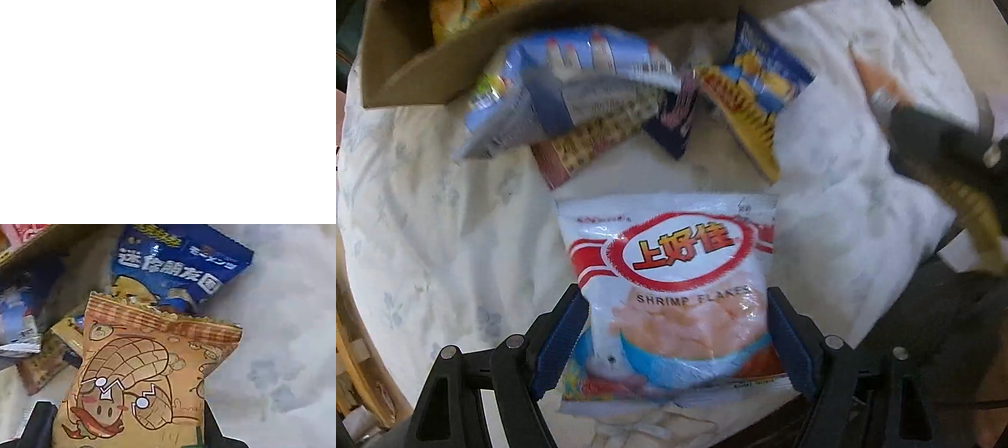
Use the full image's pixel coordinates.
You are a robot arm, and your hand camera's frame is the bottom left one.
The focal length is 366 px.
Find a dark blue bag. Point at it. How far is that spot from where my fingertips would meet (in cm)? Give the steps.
Where the fingertips would meet: at (124, 419), depth ≈ 12.9 cm
Dark blue bag: at (178, 263), depth ≈ 18.8 cm
Ahead = object depth − fingertip depth = 18.8 − 12.9 = 5.9 cm
Right of the fingertips ≈ 2.9 cm
Down from the fingertips ≈ -6.6 cm
Distance = √(ahead² + right² + down²) = √(5.9² + 2.9² + (-6.6)²) = 9.3 cm
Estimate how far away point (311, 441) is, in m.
0.155
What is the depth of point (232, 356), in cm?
19.0
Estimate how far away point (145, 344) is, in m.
0.121
